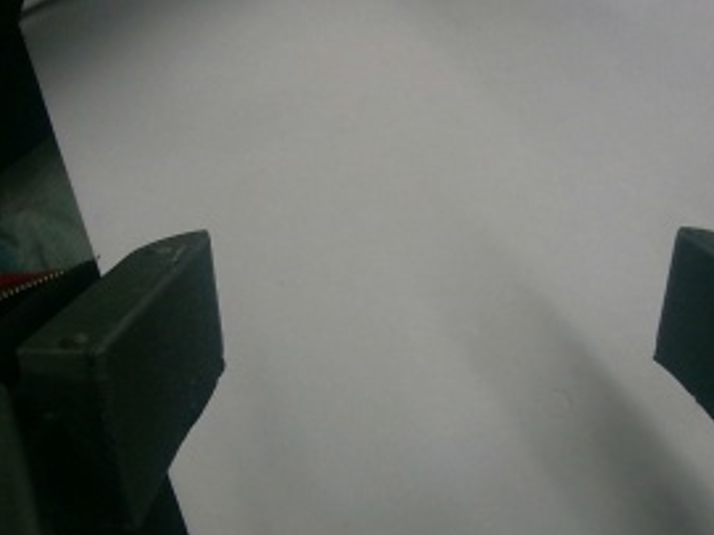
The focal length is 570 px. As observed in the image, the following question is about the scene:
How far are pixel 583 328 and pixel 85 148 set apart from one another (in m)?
0.230

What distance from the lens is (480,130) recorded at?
0.607 ft

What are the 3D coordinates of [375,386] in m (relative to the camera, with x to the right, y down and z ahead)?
(0.005, 0.033, 0.157)

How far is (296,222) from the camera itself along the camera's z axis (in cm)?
19.7

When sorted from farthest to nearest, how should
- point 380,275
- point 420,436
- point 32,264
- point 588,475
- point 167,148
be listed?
1. point 32,264
2. point 167,148
3. point 380,275
4. point 420,436
5. point 588,475

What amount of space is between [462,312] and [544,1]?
0.403ft

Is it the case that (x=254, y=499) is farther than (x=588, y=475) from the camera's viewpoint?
Yes

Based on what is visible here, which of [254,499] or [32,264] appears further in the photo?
[32,264]

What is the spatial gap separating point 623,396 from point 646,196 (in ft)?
0.186

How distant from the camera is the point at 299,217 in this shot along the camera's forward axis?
0.198m

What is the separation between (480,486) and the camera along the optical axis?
0.441 ft

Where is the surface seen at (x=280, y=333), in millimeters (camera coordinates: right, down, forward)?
(-23, 20, 179)

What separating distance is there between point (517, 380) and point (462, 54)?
0.402 feet

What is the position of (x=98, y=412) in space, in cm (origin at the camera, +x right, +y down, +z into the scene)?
(-3.0, 1.7, 6.8)

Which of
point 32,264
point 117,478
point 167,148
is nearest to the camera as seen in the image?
point 117,478

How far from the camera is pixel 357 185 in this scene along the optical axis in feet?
0.638

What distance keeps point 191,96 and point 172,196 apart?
0.054m

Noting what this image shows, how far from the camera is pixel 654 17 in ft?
0.587

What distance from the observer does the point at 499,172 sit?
17.5 cm

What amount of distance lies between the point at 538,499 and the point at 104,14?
32.6 centimetres

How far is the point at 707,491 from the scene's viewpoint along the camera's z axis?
11.5cm

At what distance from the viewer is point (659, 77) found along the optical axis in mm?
168

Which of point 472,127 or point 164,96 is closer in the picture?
point 472,127
